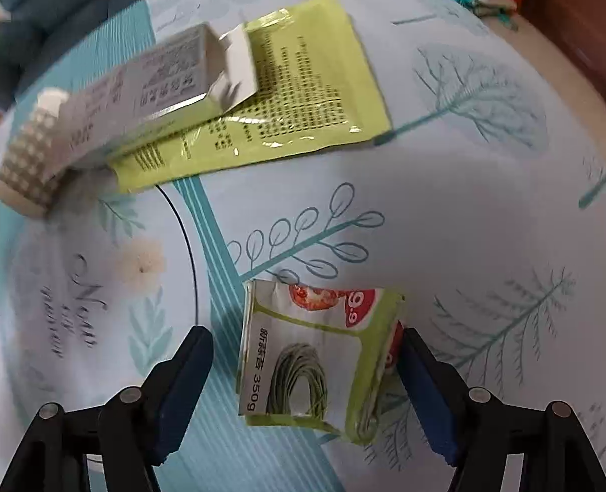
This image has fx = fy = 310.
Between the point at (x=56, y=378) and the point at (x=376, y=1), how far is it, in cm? 34.1 cm
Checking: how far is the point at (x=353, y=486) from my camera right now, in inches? 4.1 in
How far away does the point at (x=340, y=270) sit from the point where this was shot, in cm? 12.7 cm
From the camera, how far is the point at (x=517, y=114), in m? 0.139 m
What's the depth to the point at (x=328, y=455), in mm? 108 mm
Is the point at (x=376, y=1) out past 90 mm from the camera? Yep
